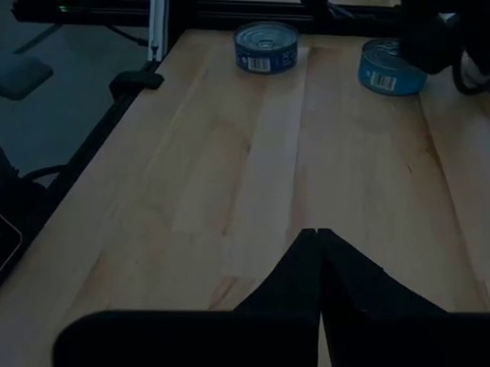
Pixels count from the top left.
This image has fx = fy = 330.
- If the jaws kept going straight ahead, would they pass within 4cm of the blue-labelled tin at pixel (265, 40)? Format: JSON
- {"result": false}
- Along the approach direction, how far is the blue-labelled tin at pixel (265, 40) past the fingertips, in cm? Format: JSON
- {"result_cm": 36.8}
